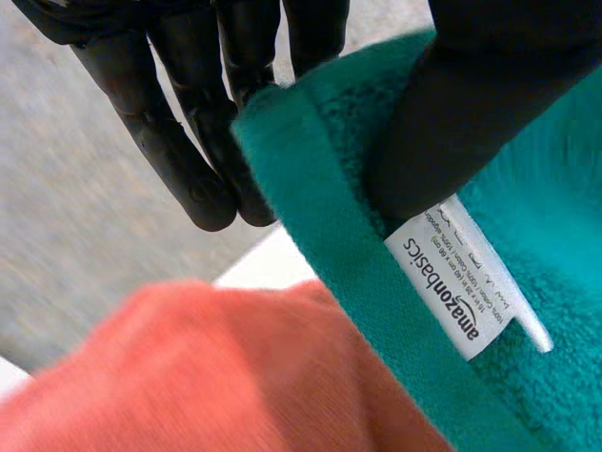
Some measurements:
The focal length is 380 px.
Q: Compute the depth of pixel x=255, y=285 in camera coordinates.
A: 55.4 centimetres
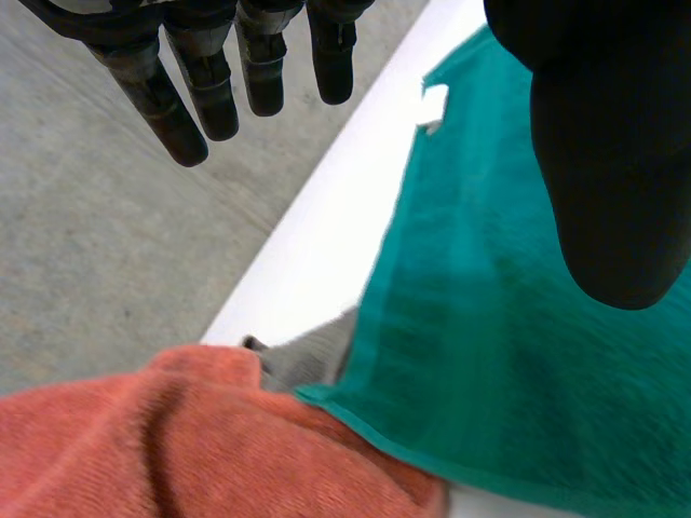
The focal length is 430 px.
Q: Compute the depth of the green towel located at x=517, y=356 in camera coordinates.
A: 19.3 centimetres
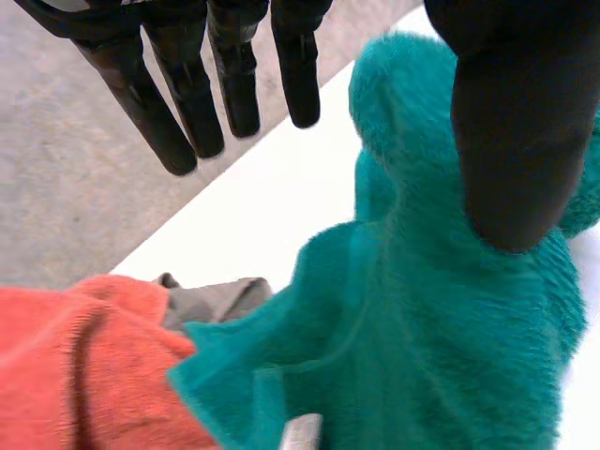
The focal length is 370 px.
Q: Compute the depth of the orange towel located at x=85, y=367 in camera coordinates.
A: 21.3 centimetres
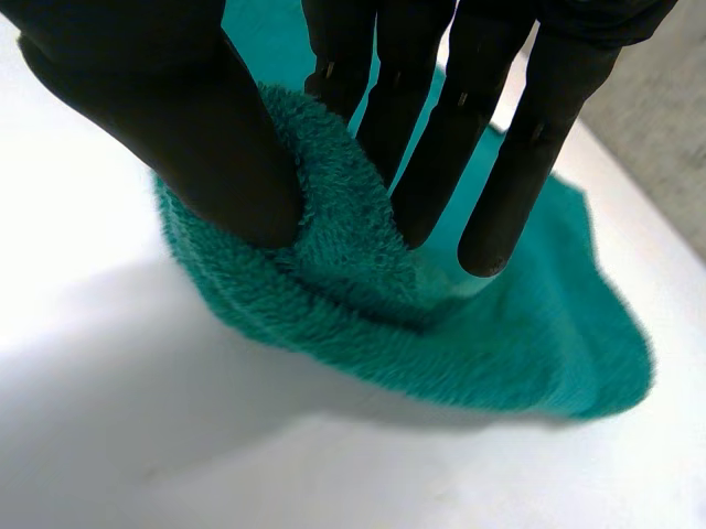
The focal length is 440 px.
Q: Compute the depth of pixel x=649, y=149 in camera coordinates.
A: 55.8 centimetres
